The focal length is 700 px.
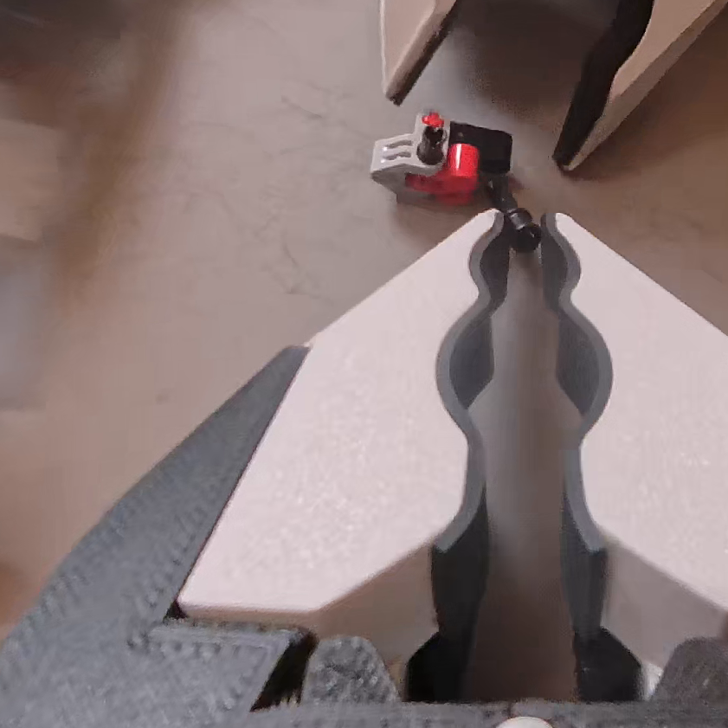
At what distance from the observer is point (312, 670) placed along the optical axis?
6.5 cm

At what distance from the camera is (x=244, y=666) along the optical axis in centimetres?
6.7

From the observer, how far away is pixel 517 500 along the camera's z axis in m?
0.150

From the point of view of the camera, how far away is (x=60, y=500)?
0.485ft

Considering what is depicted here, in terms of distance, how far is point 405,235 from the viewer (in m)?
0.162

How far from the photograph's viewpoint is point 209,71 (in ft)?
0.551

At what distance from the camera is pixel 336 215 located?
6.37 inches
